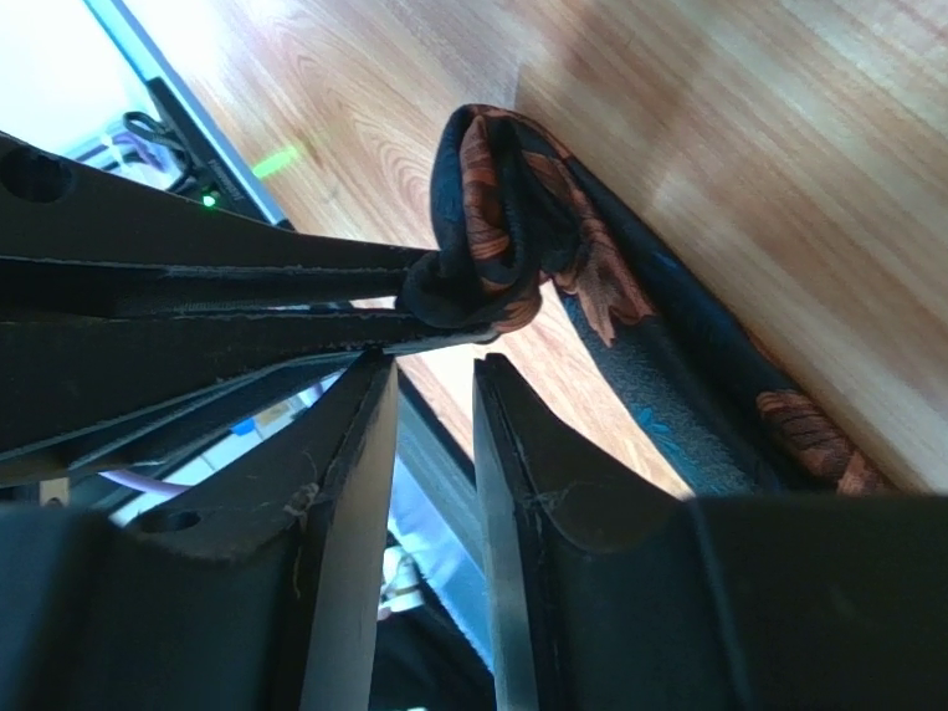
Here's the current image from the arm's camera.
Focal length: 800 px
Measure the gap from the fingertips to the fabric @ (x=533, y=224). Answer in m. No need to be exact. 0.03 metres
